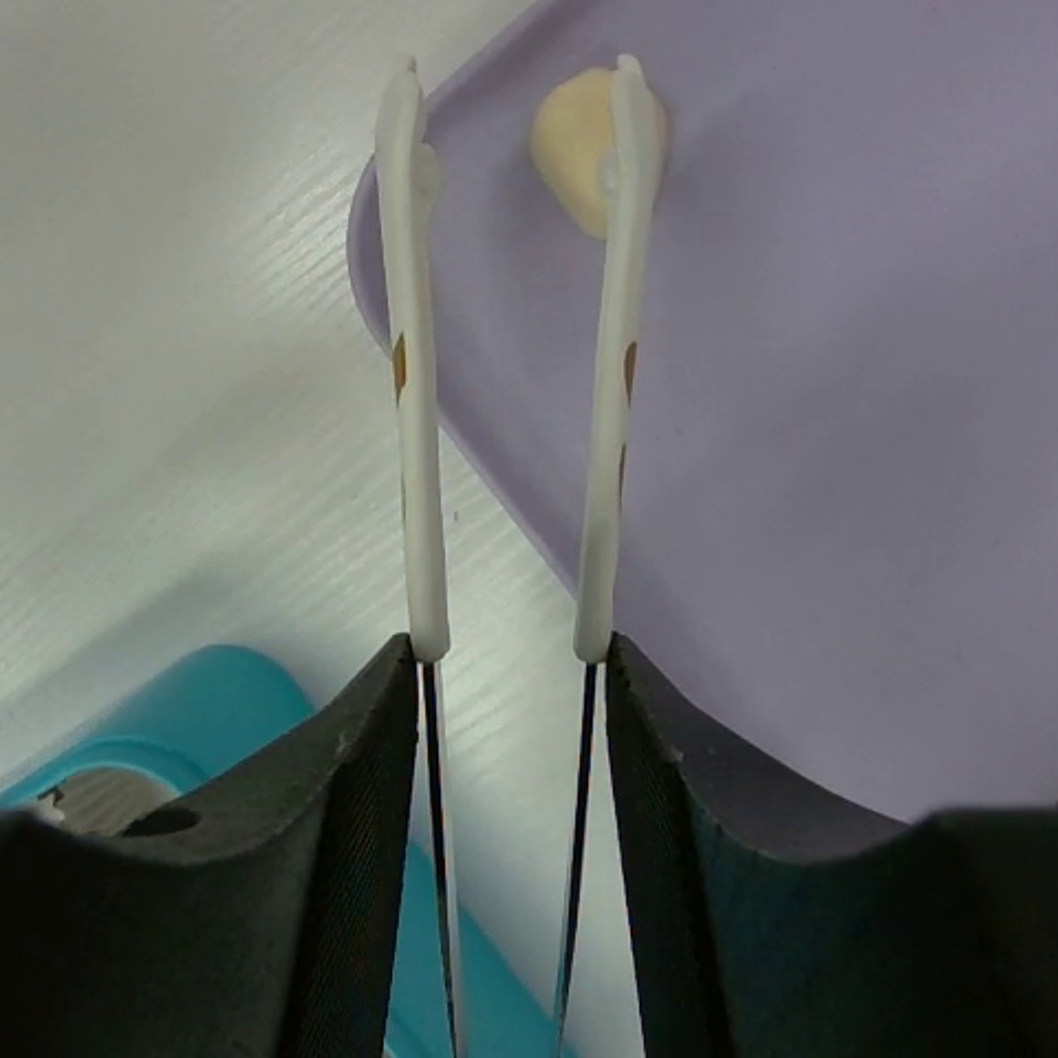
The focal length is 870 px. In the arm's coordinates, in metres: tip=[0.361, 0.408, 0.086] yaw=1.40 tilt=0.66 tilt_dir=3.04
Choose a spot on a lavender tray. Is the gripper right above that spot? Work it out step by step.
Lavender tray: pixel (929, 545)
Going straight down, the gripper lands at: (527, 557)
Gap right in the picture ≈ 0.098 m
Gap up in the picture ≈ 0.006 m
Picture right, in the arm's axes = (cos(yaw), sin(yaw)) = (cos(1.40), sin(1.40)) = (0.170, 0.985)
Picture up, in the arm's axes = (-sin(yaw), cos(yaw)) = (-0.985, 0.170)
Move = gap right · picture right + gap up · picture up = 0.098 · (0.170, 0.985) + 0.006 · (-0.985, 0.170) = (0.011, 0.098) m
Goal = tip + move = (0.361, 0.408) + (0.011, 0.098) = (0.372, 0.506) m
Distance to move = √(0.011² + 0.098²) = 0.099 m
Lined up (within 0.02 m)? 0.099 ≥ 0.02, so no
